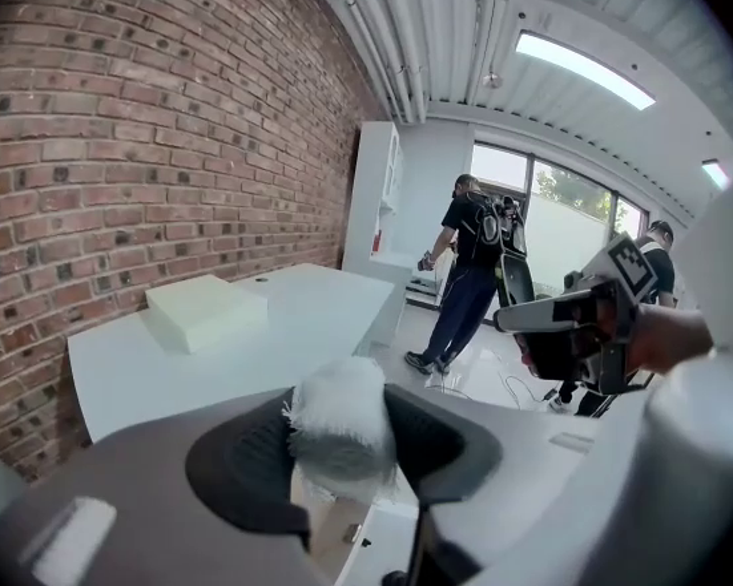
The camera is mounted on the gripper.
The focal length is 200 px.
Weighing the point at (482, 351) against the point at (460, 366) for camera distance, the nearer is the point at (460, 366).
The distance from the camera to the point at (467, 152) is 2.27 m.
Looking at the point at (261, 339) and the point at (286, 109), the one further back is the point at (286, 109).
The camera's distance to the point at (390, 258) comes out to 1.95 m.
